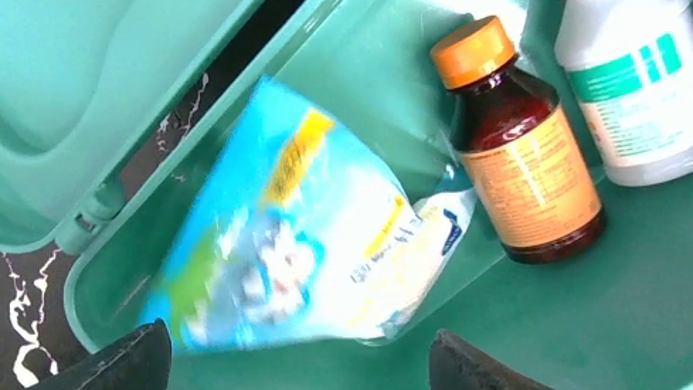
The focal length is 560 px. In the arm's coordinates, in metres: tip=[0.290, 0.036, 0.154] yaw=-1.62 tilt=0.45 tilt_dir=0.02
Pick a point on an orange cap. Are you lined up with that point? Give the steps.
Orange cap: at (475, 54)
Spot straight below the gripper: (303, 271)
Gap right in the picture ≈ 0.062 m
Gap up in the picture ≈ 0.066 m
Picture right, in the arm's axes = (cos(yaw), sin(yaw)) = (cos(-1.62), sin(-1.62)) = (-0.049, -0.999)
Picture up, in the arm's axes = (-sin(yaw), cos(yaw)) = (0.999, -0.049)
Move = gap right × picture right + gap up × picture up = 0.062 × (-0.049, -0.999) + 0.066 × (0.999, -0.049) = (0.063, -0.065) m
New position = tip + move = (0.290, 0.036) + (0.063, -0.065) = (0.353, -0.029) m
Length of the move = √(0.063² + (-0.065)²) = 0.091 m
Lined up (within 0.02 m)? 0.091 ≥ 0.02, so no
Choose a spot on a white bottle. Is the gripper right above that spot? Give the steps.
White bottle: at (632, 58)
Spot straight below the gripper: (303, 271)
Gap right in the picture ≈ 0.116 m
Gap up in the picture ≈ 0.066 m
Picture right, in the arm's axes = (cos(yaw), sin(yaw)) = (cos(-1.62), sin(-1.62)) = (-0.049, -0.999)
Picture up, in the arm's axes = (-sin(yaw), cos(yaw)) = (0.999, -0.049)
Move = gap right × picture right + gap up × picture up = 0.116 × (-0.049, -0.999) + 0.066 × (0.999, -0.049) = (0.060, -0.119) m
New position = tip + move = (0.290, 0.036) + (0.060, -0.119) = (0.350, -0.083) m
Length of the move = √(0.060² + (-0.119)²) = 0.133 m
Lined up (within 0.02 m)? 0.133 ≥ 0.02, so no
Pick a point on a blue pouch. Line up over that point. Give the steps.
Blue pouch: at (285, 243)
Spot straight below the gripper: (303, 271)
Gap right in the picture ≈ -0.006 m
Gap up in the picture ≈ 0.012 m
Picture right, in the arm's axes = (cos(yaw), sin(yaw)) = (cos(-1.62), sin(-1.62)) = (-0.049, -0.999)
Picture up, in the arm's axes = (-sin(yaw), cos(yaw)) = (0.999, -0.049)
Move = gap right × picture right + gap up × picture up = -0.006 × (-0.049, -0.999) + 0.012 × (0.999, -0.049) = (0.012, 0.005) m
New position = tip + move = (0.290, 0.036) + (0.012, 0.005) = (0.302, 0.041) m
Length of the move = √(0.012² + 0.005²) = 0.013 m
Already lined up (within 0.02 m)? 0.013 < 0.02, so yes
